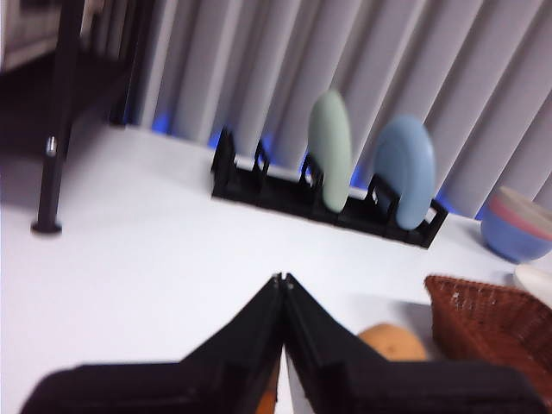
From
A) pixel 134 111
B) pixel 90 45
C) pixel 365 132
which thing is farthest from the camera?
pixel 365 132

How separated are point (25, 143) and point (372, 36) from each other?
0.665 m

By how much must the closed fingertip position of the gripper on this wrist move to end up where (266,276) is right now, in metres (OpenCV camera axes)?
(-0.019, 0.056, 0.338)

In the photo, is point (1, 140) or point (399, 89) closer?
point (1, 140)

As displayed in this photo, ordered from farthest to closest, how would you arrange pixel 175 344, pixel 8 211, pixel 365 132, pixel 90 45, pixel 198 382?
pixel 365 132 → pixel 90 45 → pixel 8 211 → pixel 175 344 → pixel 198 382

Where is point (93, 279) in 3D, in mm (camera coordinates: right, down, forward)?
(-177, 67, 369)

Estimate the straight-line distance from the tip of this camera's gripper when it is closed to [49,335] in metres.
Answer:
0.254

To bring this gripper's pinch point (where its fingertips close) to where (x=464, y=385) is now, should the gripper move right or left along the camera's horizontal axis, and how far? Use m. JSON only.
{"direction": "right", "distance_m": 0.024}

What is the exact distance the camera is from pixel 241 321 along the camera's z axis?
0.312 feet

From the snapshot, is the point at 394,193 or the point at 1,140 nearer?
the point at 1,140

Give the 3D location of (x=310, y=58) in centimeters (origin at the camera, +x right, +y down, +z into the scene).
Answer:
(5.5, -29.8, 78.4)

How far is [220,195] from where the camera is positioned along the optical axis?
608 millimetres

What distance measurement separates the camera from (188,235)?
0.491m

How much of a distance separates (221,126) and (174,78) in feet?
0.421

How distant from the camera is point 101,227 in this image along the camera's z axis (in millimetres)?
444

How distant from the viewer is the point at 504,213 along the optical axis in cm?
80.0

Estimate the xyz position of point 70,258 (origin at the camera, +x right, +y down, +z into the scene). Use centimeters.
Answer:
(-20.6, 4.9, 38.2)

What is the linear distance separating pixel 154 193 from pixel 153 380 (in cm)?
52.7

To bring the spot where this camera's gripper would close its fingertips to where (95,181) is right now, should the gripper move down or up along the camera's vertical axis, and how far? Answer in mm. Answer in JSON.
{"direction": "up", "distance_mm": 62}

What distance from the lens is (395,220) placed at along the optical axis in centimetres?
69.6

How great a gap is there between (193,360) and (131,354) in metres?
0.271

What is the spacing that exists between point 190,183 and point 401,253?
1.216ft

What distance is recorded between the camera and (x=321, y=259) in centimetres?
55.3

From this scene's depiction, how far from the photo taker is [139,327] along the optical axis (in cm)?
33.8

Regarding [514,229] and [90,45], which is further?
[514,229]

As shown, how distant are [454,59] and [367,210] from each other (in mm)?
370

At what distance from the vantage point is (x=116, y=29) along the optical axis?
683mm
